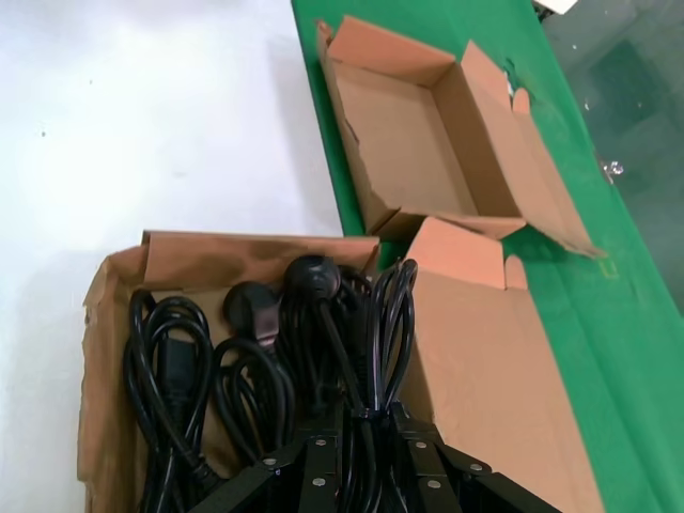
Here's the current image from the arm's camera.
> Work out how far point column 590, row 217 is from the camera's viewpoint. Reply in plain English.
64.5 cm.
> I need to know if point column 506, row 183 is closer than 90 cm to the camera.
yes
> What distance is point column 621, row 53 from the camera at? Reply in plain English.
Approximately 370.8 cm.
> Tell me if point column 593, row 119 is farther away than point column 435, row 114.
yes
> Distance of point column 202, row 198 from the lens? Reply in plain English.
34.0 cm, roughly.
> How far away does point column 183, row 160 sit from the point where this was shot? Reply in plain English.
Estimated at 34.5 cm.
> Estimate how far point column 183, row 160 lies from point column 506, row 183 in the physical scene. Reply in plain English.
~34.4 cm
